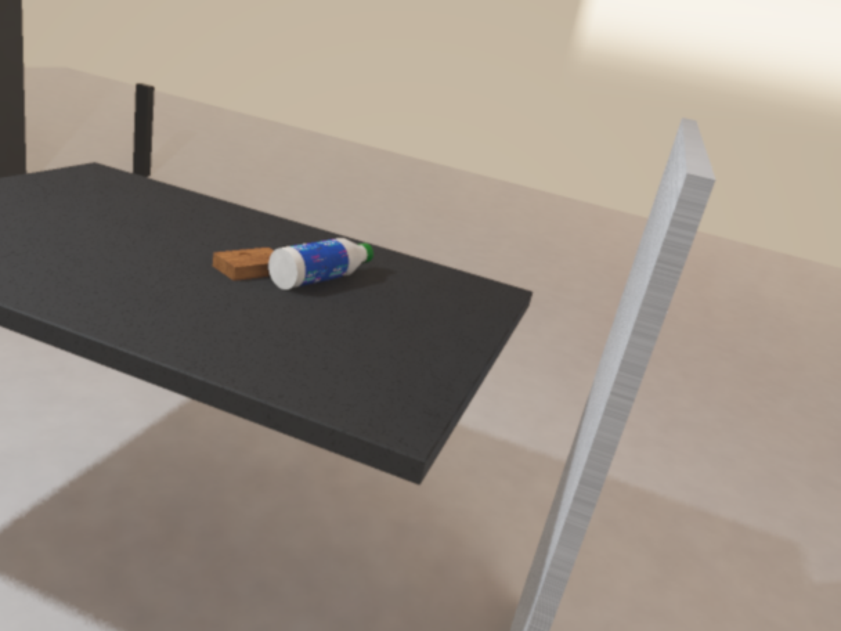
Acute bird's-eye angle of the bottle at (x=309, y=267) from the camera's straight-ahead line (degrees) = 33
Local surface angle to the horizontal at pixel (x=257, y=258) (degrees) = 1
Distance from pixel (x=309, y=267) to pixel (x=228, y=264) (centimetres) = 11.2
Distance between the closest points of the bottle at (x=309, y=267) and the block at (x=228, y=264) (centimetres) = 0.8
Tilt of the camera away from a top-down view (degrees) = 68
